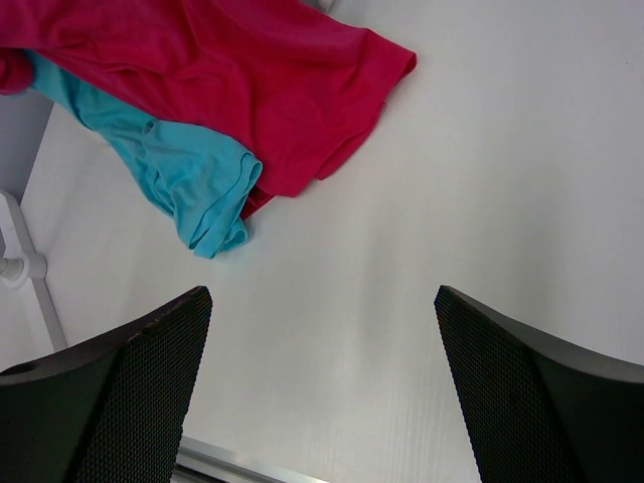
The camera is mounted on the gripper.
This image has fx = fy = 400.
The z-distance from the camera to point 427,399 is 33.5 cm.
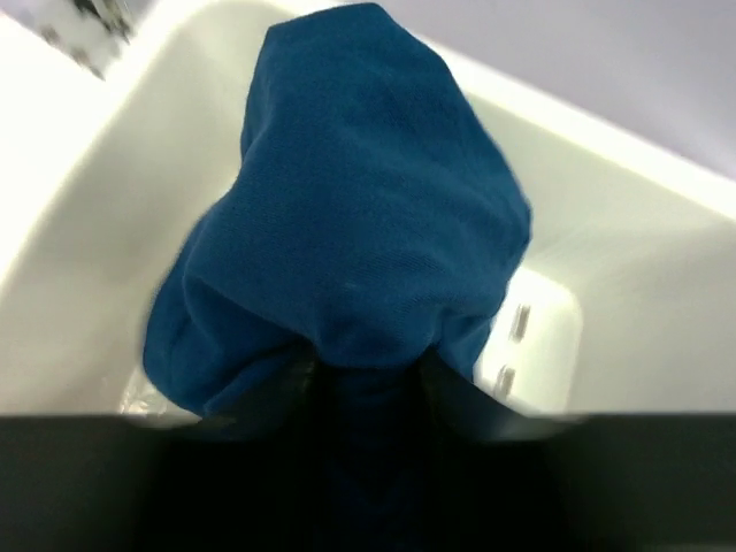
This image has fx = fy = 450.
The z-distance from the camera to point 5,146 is 33.0 cm.
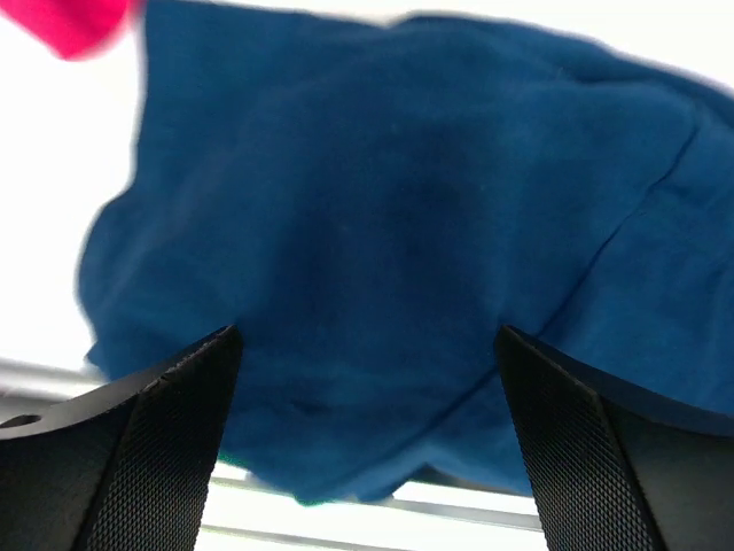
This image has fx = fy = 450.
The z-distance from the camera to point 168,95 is 16.5 cm.
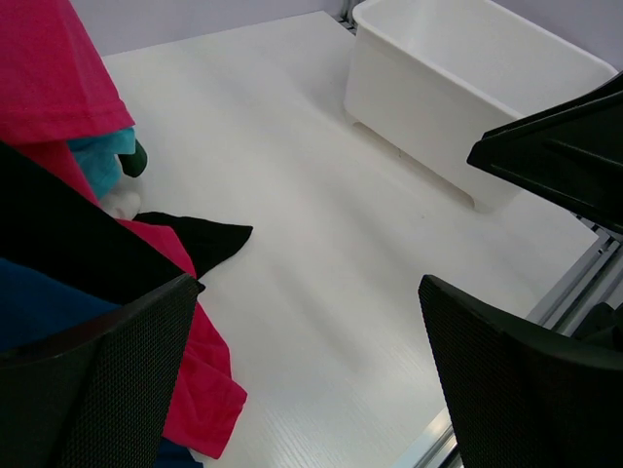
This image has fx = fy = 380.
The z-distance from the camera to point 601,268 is 57.0 cm.
